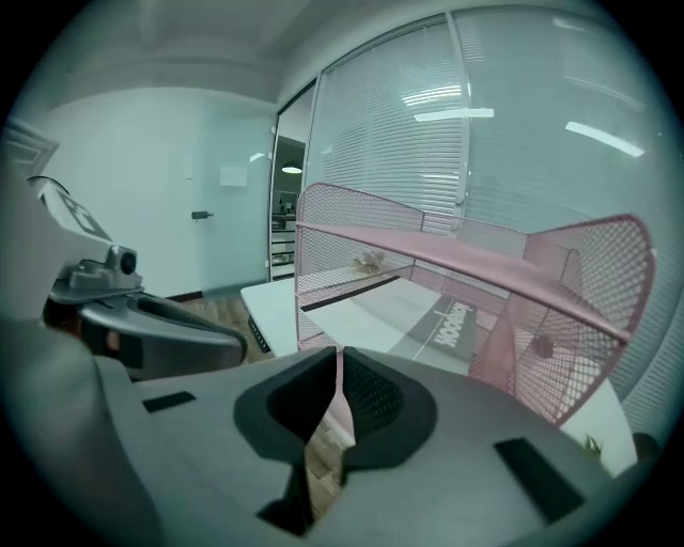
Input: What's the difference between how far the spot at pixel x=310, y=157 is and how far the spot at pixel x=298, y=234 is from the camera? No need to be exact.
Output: 92 centimetres
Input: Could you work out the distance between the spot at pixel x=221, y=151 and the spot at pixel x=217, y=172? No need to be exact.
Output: 25 centimetres
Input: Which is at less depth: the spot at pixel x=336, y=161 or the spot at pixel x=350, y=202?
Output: the spot at pixel x=350, y=202
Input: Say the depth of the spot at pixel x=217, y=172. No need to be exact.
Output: 131 centimetres
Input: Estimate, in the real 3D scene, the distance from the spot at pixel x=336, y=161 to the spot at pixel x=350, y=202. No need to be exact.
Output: 95 centimetres
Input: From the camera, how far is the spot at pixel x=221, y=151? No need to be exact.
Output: 126 centimetres
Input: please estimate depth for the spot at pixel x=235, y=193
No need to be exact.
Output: 152 centimetres
